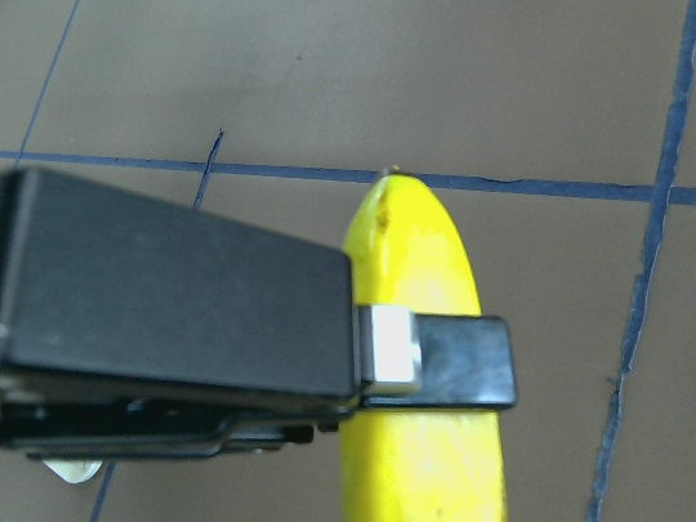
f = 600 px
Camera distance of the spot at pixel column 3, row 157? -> ~0.850 metres
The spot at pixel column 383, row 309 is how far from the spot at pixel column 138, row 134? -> ~0.618 metres
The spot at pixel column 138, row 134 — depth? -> ~0.667 metres
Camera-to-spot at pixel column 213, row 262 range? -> ~0.098 metres
